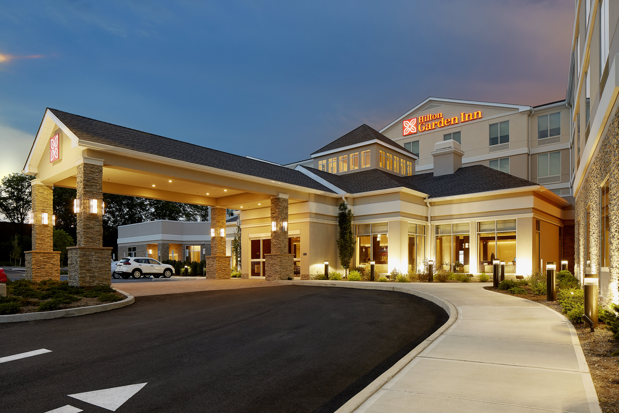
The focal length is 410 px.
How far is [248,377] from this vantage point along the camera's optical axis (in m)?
5.91

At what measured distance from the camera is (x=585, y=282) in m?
8.53

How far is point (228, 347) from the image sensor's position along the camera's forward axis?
7.71 metres

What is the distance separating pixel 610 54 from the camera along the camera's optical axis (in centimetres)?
872

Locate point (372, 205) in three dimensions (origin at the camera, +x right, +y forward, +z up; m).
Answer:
(3.94, 25.77, 0.09)

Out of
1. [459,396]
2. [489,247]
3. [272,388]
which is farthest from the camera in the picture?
[489,247]

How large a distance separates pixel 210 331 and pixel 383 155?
82.3 feet

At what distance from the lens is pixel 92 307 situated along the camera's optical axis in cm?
1228

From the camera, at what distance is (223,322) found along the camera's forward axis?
10266 mm

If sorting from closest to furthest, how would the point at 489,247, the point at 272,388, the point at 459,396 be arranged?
the point at 459,396 → the point at 272,388 → the point at 489,247

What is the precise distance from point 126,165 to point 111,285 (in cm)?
536

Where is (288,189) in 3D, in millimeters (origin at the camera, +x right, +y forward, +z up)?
(-1229, 24109, 1029)

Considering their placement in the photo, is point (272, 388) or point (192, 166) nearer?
point (272, 388)

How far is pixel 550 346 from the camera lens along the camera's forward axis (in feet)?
22.6

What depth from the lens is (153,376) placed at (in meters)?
6.05

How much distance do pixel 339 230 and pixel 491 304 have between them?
15021 mm

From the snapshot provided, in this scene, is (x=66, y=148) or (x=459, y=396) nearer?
(x=459, y=396)

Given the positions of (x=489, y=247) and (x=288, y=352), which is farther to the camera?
(x=489, y=247)

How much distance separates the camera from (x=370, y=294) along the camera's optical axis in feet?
53.6

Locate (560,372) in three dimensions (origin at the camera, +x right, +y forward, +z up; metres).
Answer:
(3.35, 5.45, -2.21)

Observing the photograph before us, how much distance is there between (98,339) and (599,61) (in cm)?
1415

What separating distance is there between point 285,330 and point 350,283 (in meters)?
11.3

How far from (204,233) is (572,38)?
37.9 m
